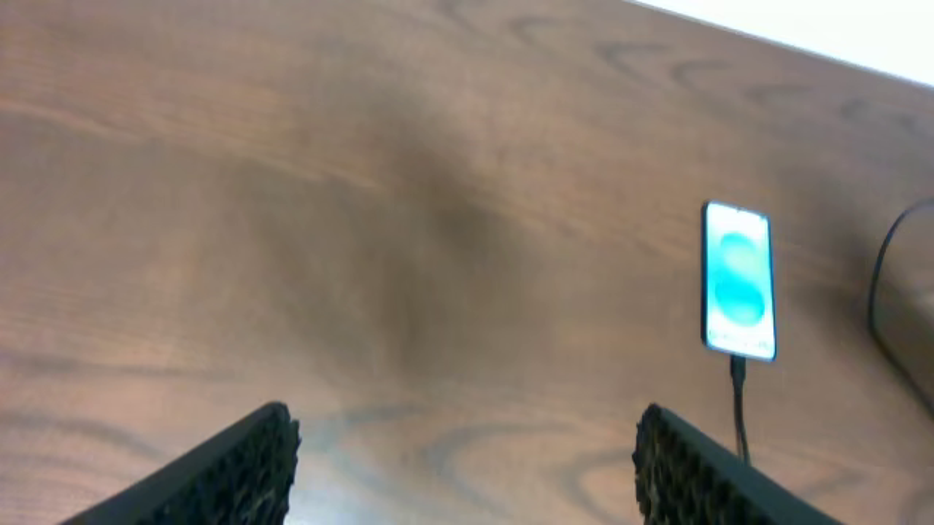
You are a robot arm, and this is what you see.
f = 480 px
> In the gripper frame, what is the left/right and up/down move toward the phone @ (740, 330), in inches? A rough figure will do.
Right 10 inches, down 7 inches.
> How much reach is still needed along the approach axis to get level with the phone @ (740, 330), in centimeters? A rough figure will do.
31 centimeters.
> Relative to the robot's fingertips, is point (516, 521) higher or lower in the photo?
Lower.
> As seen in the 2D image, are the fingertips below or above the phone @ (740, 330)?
Below.
